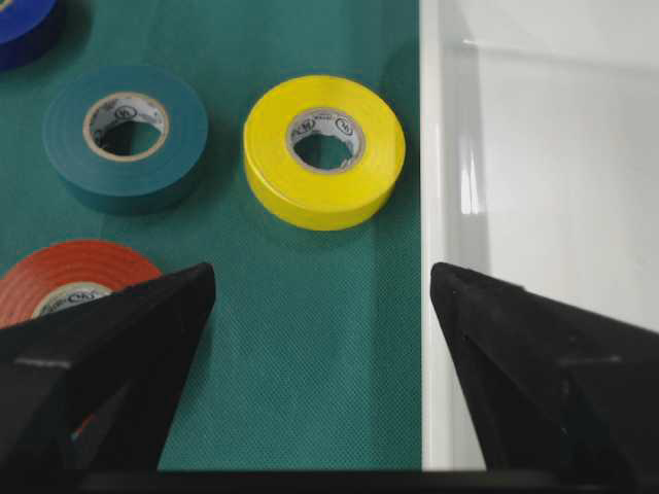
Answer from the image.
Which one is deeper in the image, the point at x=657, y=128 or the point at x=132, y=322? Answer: The point at x=657, y=128
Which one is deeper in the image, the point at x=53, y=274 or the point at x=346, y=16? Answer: The point at x=346, y=16
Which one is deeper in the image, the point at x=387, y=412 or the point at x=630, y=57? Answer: The point at x=630, y=57
